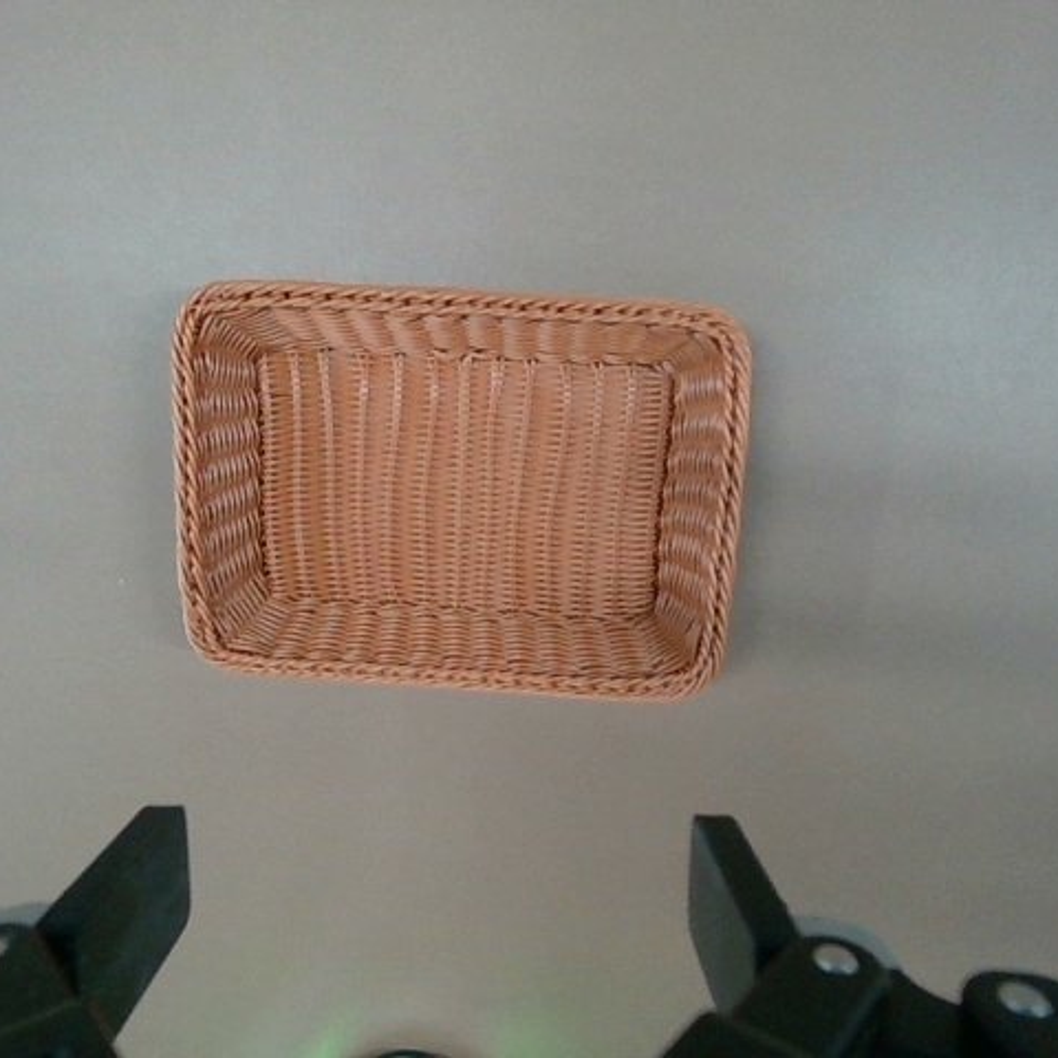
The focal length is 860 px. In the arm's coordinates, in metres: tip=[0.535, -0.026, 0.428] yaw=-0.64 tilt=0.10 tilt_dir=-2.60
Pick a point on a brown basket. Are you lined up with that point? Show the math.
Brown basket: at (446, 486)
Going straight down, the gripper lands at: (502, 518)
Gap right in the image ≈ -0.037 m
Gap up in the image ≈ 0.023 m
Image right, in the arm's axes = (cos(yaw), sin(yaw)) = (cos(-0.64), sin(-0.64)) = (0.802, -0.597)
Image up, in the arm's axes = (-sin(yaw), cos(yaw)) = (0.597, 0.802)
Move = gap right · image right + gap up · image up = -0.037 · (0.802, -0.597) + 0.023 · (0.597, 0.802) = (-0.016, 0.041) m
Goal = tip + move = (0.535, -0.026) + (-0.016, 0.041) = (0.519, 0.015) m
Length of the move = √((-0.016)² + 0.041²) = 0.044 m
Lined up (within 0.02 m)? 0.044 ≥ 0.02, so no
